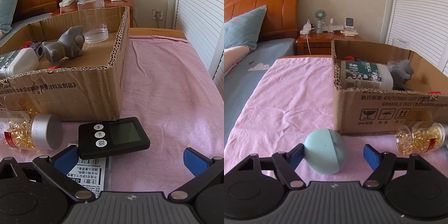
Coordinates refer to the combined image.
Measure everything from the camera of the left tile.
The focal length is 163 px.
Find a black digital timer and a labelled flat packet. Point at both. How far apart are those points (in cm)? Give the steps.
Black digital timer: pixel (113, 136), depth: about 15.5 cm
Labelled flat packet: pixel (91, 175), depth: about 14.2 cm
Offset across the image: about 4.2 cm
Depth offset = 15.5 - 14.2 = 1.3 cm
Distance = sqrt(offset across the image^2 + depth offset^2) = sqrt(4.2^2 + 1.3^2) = 4.4 cm
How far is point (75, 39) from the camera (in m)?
0.226
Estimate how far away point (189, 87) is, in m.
0.224
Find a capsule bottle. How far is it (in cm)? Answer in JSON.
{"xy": [26, 133], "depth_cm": 14.5}
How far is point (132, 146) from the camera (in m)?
0.144
